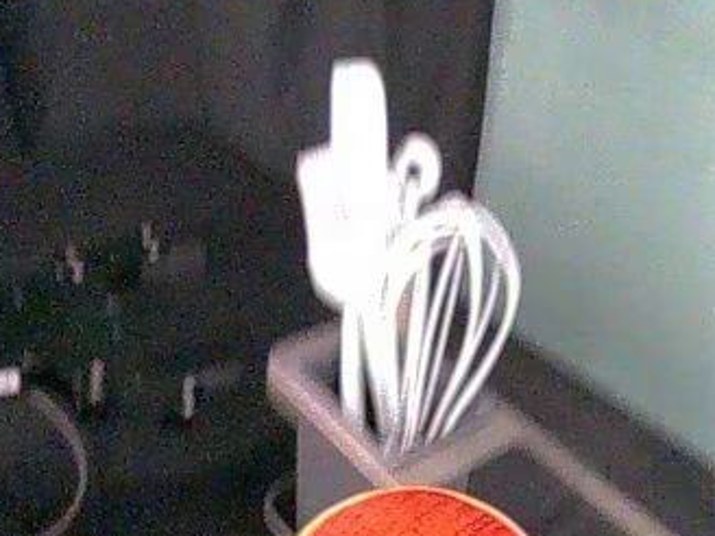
farther-by the spot at (707,75) vs the spot at (219,471)	272 mm.
the spot at (596,20) depth	831 mm.
spatial distance the spot at (596,20) to the spot at (269,173)	346 mm.
